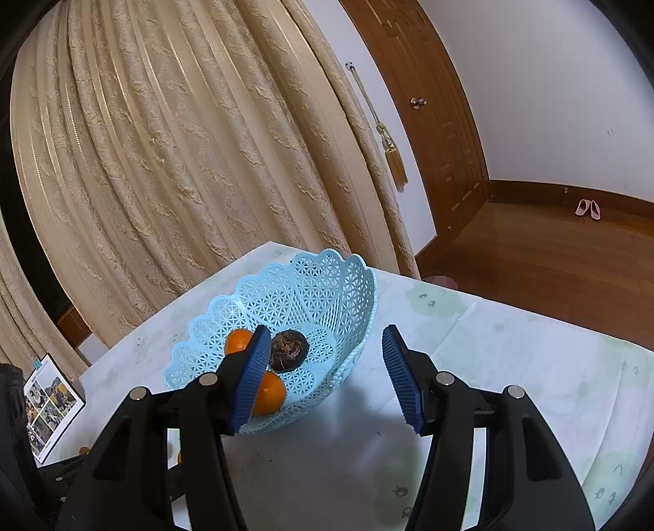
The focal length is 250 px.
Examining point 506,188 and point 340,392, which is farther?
point 506,188

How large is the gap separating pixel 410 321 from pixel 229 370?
0.169 m

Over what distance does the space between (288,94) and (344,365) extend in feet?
2.968

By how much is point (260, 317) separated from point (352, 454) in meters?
0.196

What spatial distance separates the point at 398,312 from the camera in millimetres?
225

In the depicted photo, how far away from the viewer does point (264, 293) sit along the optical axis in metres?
0.298

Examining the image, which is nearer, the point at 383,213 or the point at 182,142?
the point at 182,142

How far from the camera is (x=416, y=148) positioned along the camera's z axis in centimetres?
123.9

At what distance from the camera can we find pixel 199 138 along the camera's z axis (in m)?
0.659

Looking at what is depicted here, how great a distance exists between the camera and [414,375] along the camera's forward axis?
3.06 inches

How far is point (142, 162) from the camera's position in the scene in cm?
58.1

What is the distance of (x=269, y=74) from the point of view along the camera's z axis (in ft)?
2.217

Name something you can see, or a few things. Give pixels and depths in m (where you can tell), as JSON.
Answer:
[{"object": "dark fruit", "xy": [289, 350], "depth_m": 0.207}, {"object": "photo card", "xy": [49, 404]}, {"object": "basket", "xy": [327, 286], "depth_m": 0.266}]

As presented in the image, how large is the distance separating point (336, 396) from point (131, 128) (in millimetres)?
883

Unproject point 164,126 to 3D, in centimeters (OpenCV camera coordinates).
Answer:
(-44.1, -39.3, 50.9)

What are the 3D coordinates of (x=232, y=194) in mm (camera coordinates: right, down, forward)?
(-301, -241, 766)

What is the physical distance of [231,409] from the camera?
67mm

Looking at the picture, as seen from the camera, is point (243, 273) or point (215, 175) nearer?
point (243, 273)
